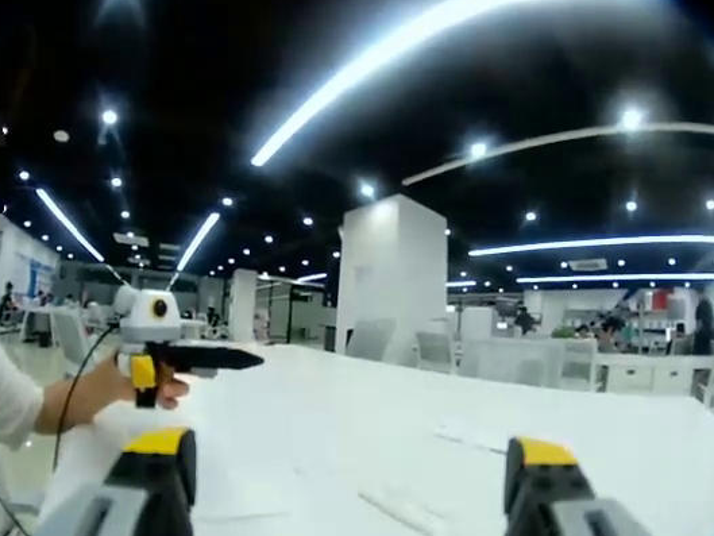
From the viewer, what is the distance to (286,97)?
2092mm

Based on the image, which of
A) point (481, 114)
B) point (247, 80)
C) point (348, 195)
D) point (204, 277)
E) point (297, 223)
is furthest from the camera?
point (204, 277)

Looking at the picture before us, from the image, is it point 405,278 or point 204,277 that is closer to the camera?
point 405,278

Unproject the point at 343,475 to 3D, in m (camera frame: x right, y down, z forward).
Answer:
(-0.014, 0.246, 0.274)

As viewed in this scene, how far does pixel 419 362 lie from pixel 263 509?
8.857ft

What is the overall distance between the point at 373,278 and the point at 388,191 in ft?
3.835

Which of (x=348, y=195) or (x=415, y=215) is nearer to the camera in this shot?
(x=415, y=215)

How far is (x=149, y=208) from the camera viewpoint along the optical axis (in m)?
3.508

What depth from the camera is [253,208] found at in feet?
12.674

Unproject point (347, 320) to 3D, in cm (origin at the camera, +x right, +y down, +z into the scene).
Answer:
(-10.8, 61.1, 327.0)

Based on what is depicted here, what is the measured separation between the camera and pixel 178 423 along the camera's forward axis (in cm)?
33.8

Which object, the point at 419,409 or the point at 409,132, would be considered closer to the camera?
the point at 419,409

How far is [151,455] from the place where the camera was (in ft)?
0.202

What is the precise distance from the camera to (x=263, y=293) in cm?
480.9

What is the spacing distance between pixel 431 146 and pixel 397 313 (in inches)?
68.67

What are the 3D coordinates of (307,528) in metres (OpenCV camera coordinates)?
(-0.041, 0.222, 0.166)

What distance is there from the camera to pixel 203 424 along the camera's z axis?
0.360 metres

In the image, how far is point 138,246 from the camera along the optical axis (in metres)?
4.160

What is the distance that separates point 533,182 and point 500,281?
2632mm

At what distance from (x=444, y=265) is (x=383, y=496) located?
3322 mm

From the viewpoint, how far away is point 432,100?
208.9 centimetres

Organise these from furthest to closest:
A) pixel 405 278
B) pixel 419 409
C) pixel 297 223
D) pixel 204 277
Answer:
pixel 204 277, pixel 297 223, pixel 405 278, pixel 419 409

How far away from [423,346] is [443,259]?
1.178 meters
